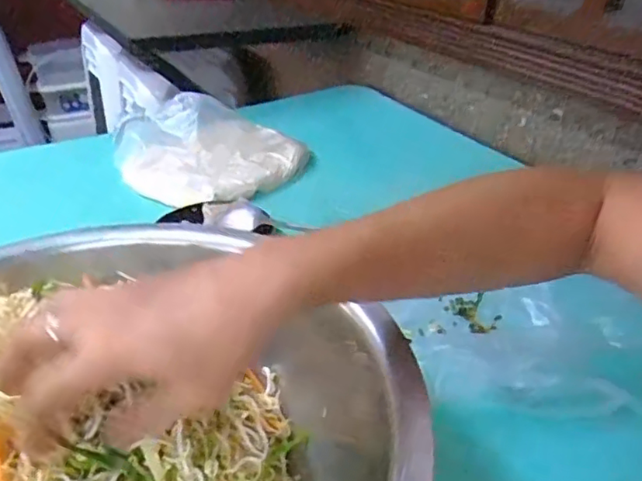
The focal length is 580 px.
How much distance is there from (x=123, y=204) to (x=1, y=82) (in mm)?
1808

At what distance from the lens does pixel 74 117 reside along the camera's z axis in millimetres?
2542

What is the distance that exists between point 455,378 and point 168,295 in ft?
0.822

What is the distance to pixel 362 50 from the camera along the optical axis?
1.064 meters

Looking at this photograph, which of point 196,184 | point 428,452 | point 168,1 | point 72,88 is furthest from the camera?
point 72,88

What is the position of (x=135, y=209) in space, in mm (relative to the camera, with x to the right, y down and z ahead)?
(-312, -53, 969)

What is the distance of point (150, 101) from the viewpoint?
141.5 cm

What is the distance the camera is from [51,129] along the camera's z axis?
259.6 cm

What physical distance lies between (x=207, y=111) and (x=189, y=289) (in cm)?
59.4

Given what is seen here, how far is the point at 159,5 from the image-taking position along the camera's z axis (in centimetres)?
127.5

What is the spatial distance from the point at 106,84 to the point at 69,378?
1791mm

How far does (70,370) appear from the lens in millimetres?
263

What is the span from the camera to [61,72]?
2257 millimetres

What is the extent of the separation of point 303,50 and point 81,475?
0.972 metres

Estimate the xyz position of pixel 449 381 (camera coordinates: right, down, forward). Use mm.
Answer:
(96, 106, 431)

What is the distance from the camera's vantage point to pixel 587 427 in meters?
0.410

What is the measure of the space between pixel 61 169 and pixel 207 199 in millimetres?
357

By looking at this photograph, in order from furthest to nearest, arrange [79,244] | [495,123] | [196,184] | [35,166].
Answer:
1. [35,166]
2. [495,123]
3. [196,184]
4. [79,244]

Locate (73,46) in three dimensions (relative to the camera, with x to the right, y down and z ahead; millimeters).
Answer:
(-943, -740, 2194)

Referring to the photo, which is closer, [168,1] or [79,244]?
[79,244]

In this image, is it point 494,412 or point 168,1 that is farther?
point 168,1

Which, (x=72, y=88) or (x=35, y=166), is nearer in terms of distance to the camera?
(x=35, y=166)

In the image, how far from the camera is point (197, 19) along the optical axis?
126.1cm
